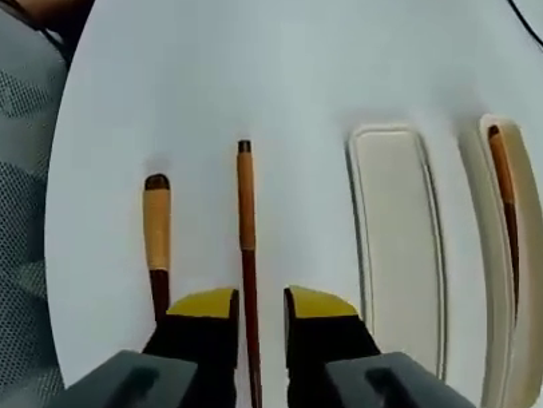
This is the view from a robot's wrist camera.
Question: So how far away from us is pixel column 357, row 10 in this picture? Give it in millimetres.
Answer: As far as I can tell, pixel column 357, row 10 is 197 millimeters from the camera.

Question: How much farther from the camera is pixel column 76, row 83 than pixel column 257, row 381? Give it in millimetres.
Answer: The depth offset of pixel column 76, row 83 relative to pixel column 257, row 381 is 42 millimeters.

Question: Please report the distance between the lens and pixel column 407, row 75. Give it in millimetres.
Answer: In camera coordinates, pixel column 407, row 75 has a depth of 182 millimeters.

Question: How far is pixel column 218, row 119 located from pixel column 76, row 83? Give it in millimetres.
Answer: A straight line from pixel column 218, row 119 to pixel column 76, row 83 would be 135 millimeters long.

